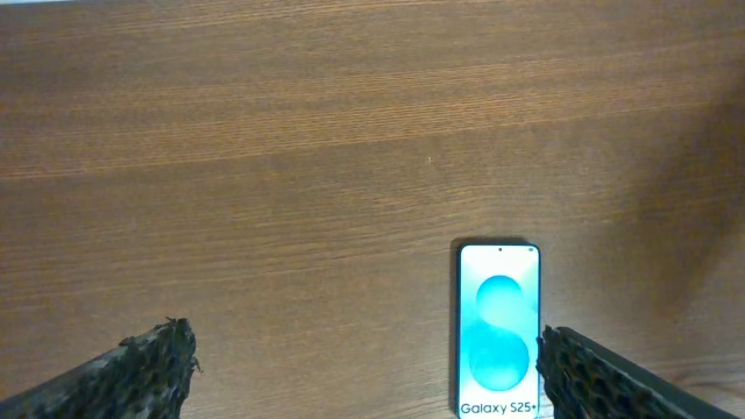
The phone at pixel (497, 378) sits 33.7 cm from the camera.
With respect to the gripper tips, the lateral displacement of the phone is 11.2 cm to the right.
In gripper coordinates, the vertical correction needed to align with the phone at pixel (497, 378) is 21.2 cm down.
